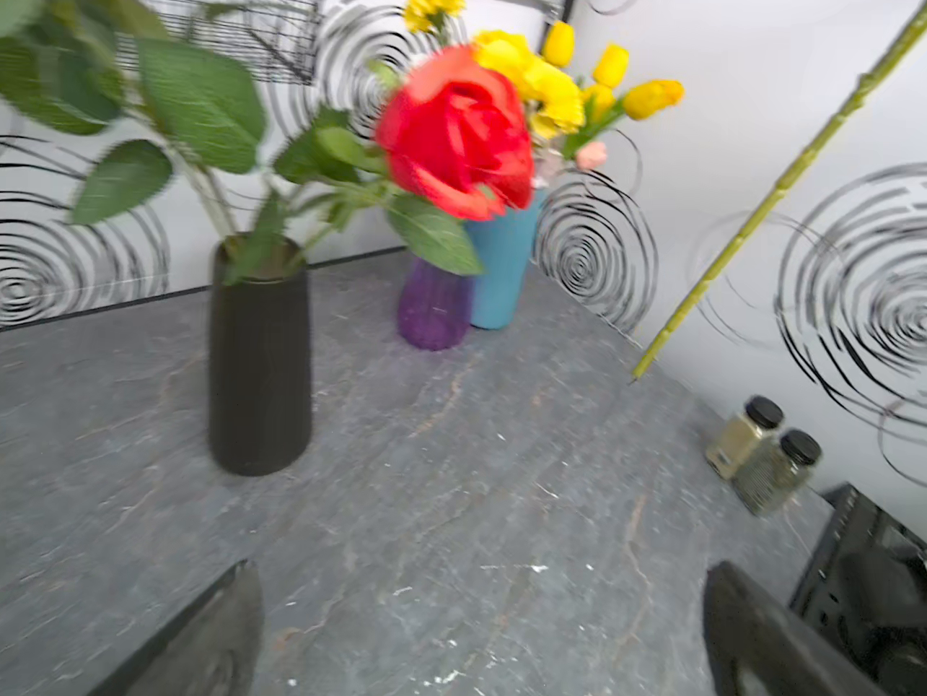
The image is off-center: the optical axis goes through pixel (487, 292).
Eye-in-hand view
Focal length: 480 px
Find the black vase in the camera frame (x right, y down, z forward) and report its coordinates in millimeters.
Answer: (-173, 19, 374)
